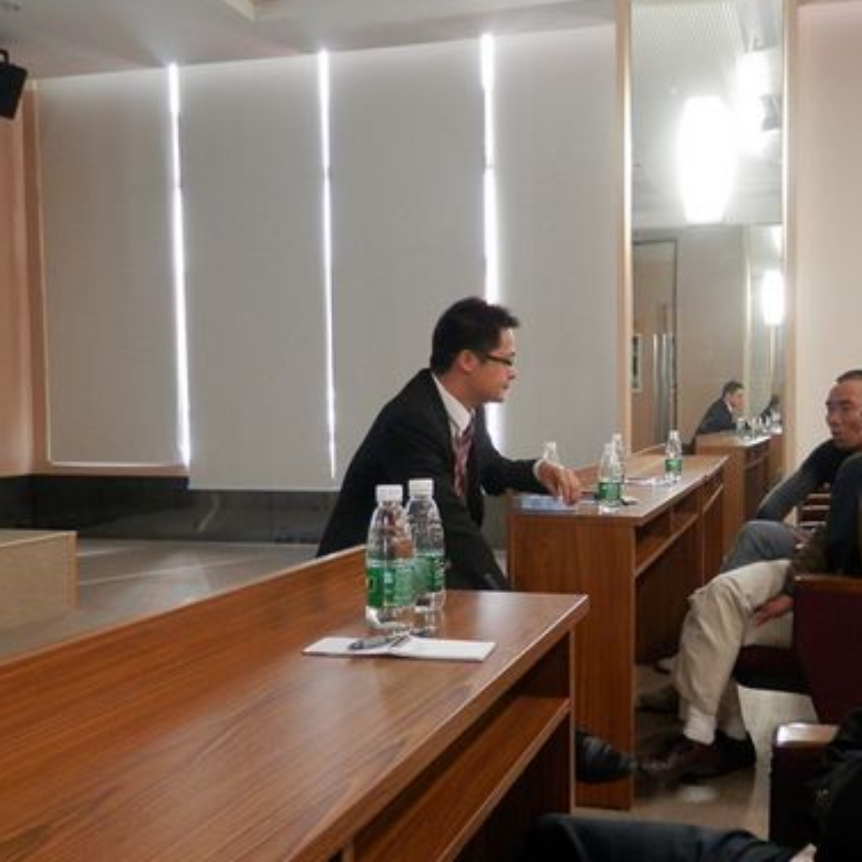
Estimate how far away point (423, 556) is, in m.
1.439
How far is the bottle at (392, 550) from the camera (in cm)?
137.8
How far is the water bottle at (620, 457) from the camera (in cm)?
351.8
